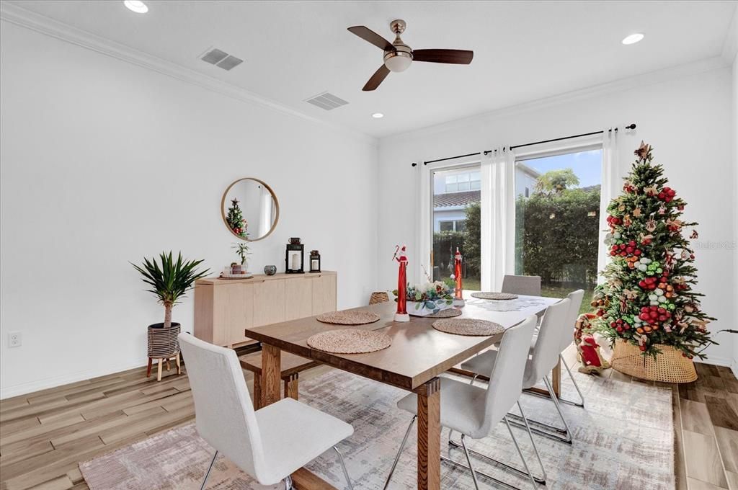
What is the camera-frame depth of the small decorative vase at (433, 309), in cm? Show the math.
Edge pixels: (406, 308), (453, 307)
Real span parallel to the image plane: about 27.9 cm
Apparent span = sqrt((453 - 406)^2 + (308 - 307)^2) = 47 px
Focal length: about 360 px
Depth = focal length * real span / apparent span = 360 * 27.9 / 47 = 213.7 cm
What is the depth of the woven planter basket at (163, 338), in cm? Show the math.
Edge pixels: (162, 322), (162, 358)
Real span parallel to the image plane: about 29.8 cm
Apparent span = 358 - 322 = 36 px
Depth = focal length * real span / apparent span = 360 * 29.8 / 36 = 298.0 cm
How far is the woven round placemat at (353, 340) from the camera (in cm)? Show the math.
Edge pixels: (306, 341), (391, 341)
Real span parallel to the image plane: about 36.8 cm
Apparent span = 391 - 306 = 85 px
Depth = focal length * real span / apparent span = 360 * 36.8 / 85 = 155.9 cm
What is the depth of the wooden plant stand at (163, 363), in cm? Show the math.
Edge pixels: (146, 366), (181, 366)
Real span parallel to the image plane: about 29.5 cm
Apparent span = 181 - 146 = 35 px
Depth = focal length * real span / apparent span = 360 * 29.5 / 35 = 303.4 cm
